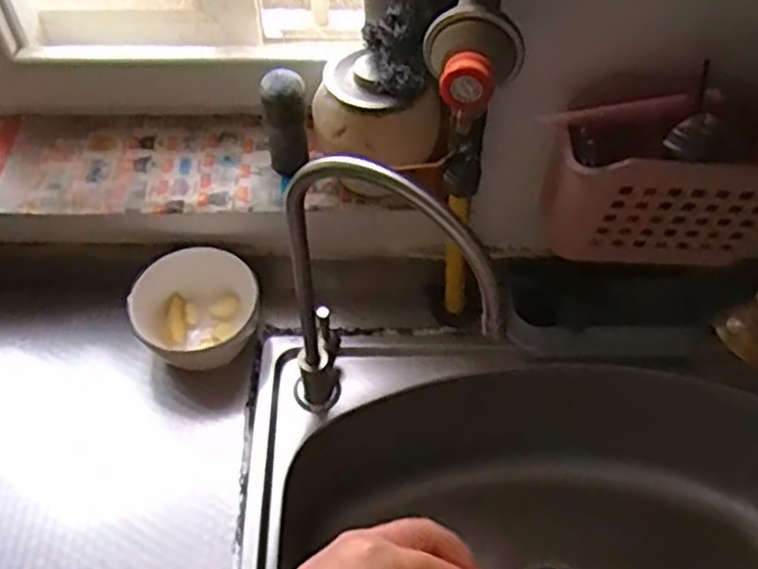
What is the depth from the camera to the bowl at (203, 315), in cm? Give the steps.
Edges: (127, 308), (259, 308)
Actual span across the view: about 12.1 cm
Span in pixels = 259 - 127 = 132 px
Focal length: about 760 px
Depth = focal length * actual span / span in pixels = 760 * 12.1 / 132 = 69.7 cm
